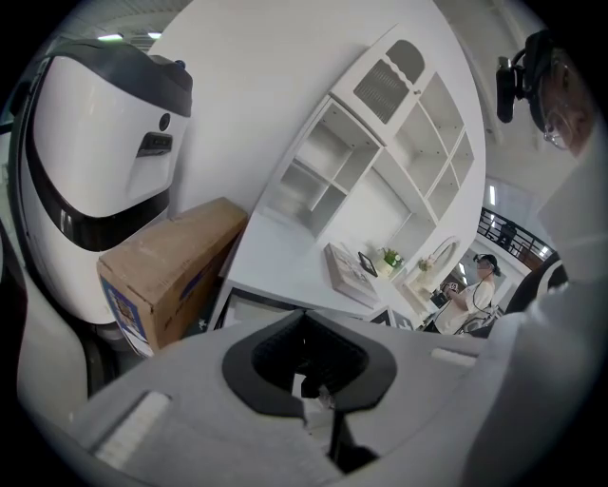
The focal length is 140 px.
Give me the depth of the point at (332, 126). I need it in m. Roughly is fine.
0.56

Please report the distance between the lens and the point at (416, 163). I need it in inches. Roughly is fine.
29

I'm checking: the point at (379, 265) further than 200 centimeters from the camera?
no

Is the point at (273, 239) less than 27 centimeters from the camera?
no

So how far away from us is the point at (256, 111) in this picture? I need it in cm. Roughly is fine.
54

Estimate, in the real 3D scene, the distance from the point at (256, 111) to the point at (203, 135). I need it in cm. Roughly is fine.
29

